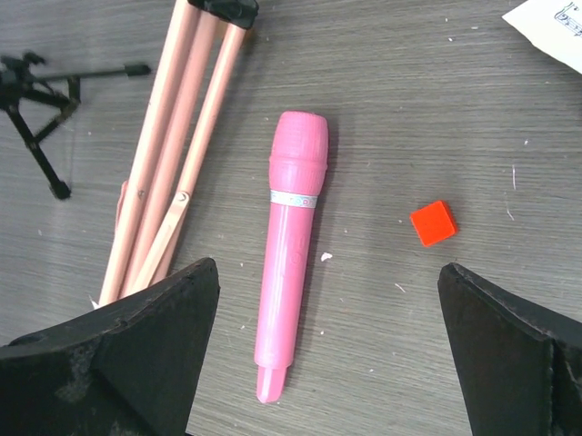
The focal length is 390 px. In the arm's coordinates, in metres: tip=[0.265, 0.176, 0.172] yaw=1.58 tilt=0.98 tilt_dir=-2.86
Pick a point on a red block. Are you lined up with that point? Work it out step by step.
Red block: pixel (433, 222)
Spot straight below the gripper: (410, 256)
Error right in the picture ≈ 0.021 m
Error up in the picture ≈ 0.024 m
Picture right, in the arm's axes = (cos(yaw), sin(yaw)) = (cos(1.58), sin(1.58)) = (-0.009, 1.000)
Picture up, in the arm's axes = (-sin(yaw), cos(yaw)) = (-1.000, -0.009)
Move = error right × picture right + error up × picture up = 0.021 × (-0.009, 1.000) + 0.024 × (-1.000, -0.009) = (-0.024, 0.021) m
New position = tip + move = (0.265, 0.176) + (-0.024, 0.021) = (0.241, 0.197) m
Length of the move = √((-0.024)² + 0.021²) = 0.032 m
Lined up (within 0.02 m)? 0.032 ≥ 0.02, so no
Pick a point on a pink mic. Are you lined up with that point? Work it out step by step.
Pink mic: pixel (291, 245)
Spot straight below the gripper: (410, 256)
Error right in the picture ≈ -0.084 m
Error up in the picture ≈ 0.009 m
Picture right, in the arm's axes = (cos(yaw), sin(yaw)) = (cos(1.58), sin(1.58)) = (-0.009, 1.000)
Picture up, in the arm's axes = (-sin(yaw), cos(yaw)) = (-1.000, -0.009)
Move = error right × picture right + error up × picture up = -0.084 × (-0.009, 1.000) + 0.009 × (-1.000, -0.009) = (-0.008, -0.084) m
New position = tip + move = (0.265, 0.176) + (-0.008, -0.084) = (0.257, 0.092) m
Length of the move = √((-0.008)² + (-0.084)²) = 0.084 m
Lined up (within 0.02 m)? 0.084 ≥ 0.02, so no
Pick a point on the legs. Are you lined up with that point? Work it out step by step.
Legs: pixel (168, 154)
Spot straight below the gripper: (410, 256)
Error right in the picture ≈ -0.178 m
Error up in the picture ≈ 0.081 m
Picture right, in the arm's axes = (cos(yaw), sin(yaw)) = (cos(1.58), sin(1.58)) = (-0.009, 1.000)
Picture up, in the arm's axes = (-sin(yaw), cos(yaw)) = (-1.000, -0.009)
Move = error right × picture right + error up × picture up = -0.178 × (-0.009, 1.000) + 0.081 × (-1.000, -0.009) = (-0.079, -0.179) m
New position = tip + move = (0.265, 0.176) + (-0.079, -0.179) = (0.186, -0.003) m
Length of the move = √((-0.079)² + (-0.179)²) = 0.196 m
Lined up (within 0.02 m)? 0.196 ≥ 0.02, so no
